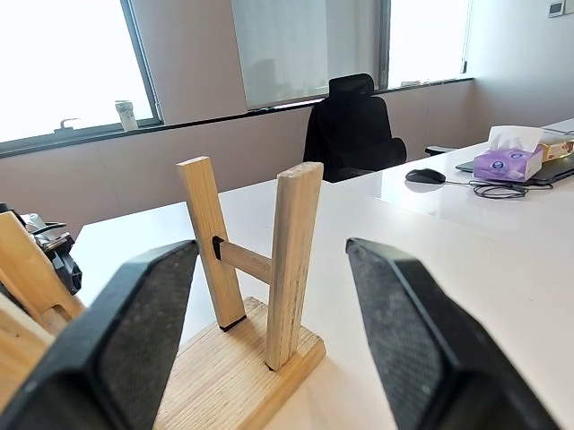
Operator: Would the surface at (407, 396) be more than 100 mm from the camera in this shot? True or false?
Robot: False.
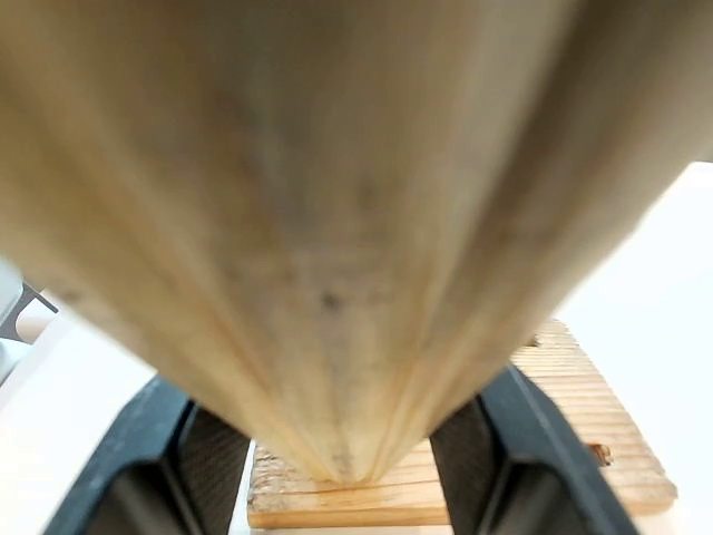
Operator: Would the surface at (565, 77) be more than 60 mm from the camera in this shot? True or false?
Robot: False.
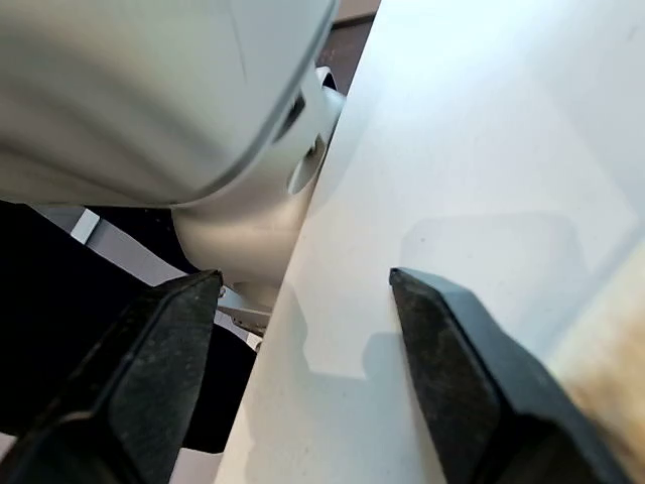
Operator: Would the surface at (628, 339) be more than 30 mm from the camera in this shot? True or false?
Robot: True.
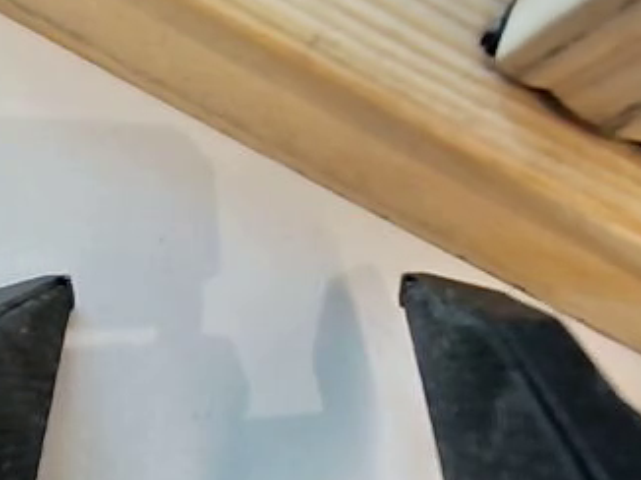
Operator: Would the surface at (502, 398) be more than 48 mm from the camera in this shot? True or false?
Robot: True.
